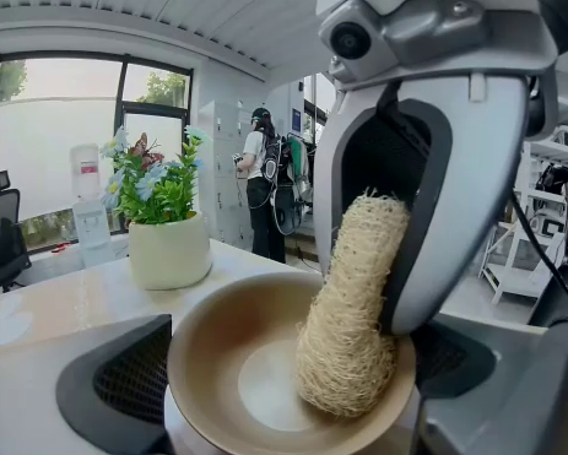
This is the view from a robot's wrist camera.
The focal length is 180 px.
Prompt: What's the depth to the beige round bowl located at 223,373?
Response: 3.5 inches

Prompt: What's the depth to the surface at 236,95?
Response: 91.9 inches

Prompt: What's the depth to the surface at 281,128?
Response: 122.9 inches

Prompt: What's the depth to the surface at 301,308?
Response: 5.4 inches

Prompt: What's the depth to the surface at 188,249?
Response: 8.1 inches

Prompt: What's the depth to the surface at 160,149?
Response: 79.1 inches

